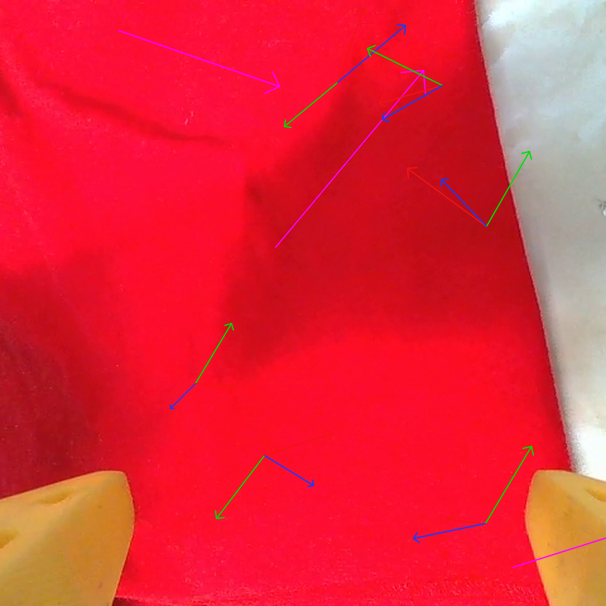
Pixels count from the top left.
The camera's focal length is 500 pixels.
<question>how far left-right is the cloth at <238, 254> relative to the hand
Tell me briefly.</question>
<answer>Roughly 0.035 meters to the left for the cloth at <238, 254>.</answer>
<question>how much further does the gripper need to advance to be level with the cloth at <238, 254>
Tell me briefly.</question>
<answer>0.120 meters from the fingertips.</answer>
